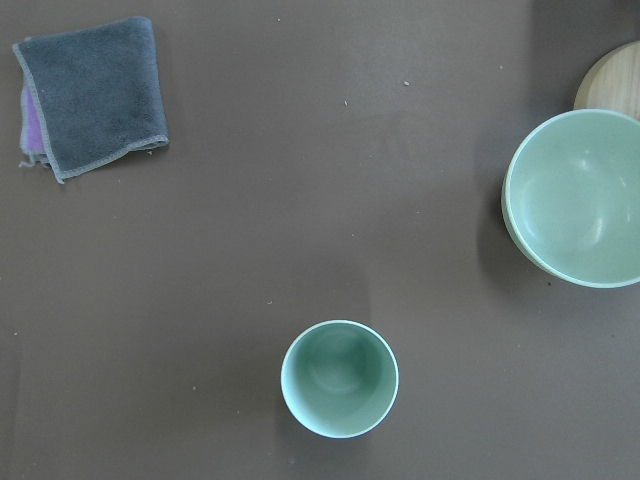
camera-to-spot at pixel (22, 109) distance = 418 millimeters
the spot at pixel (133, 402) depth estimate = 389 millimeters
distance the spot at pixel (316, 441) to the spot at pixel (133, 402) = 157 millimeters
the spot at pixel (104, 50)–the spot at pixel (22, 109) distance = 92 millimeters
camera depth of the spot at pixel (104, 50) = 416 millimeters
depth reading for the spot at pixel (313, 348) = 382 millimeters
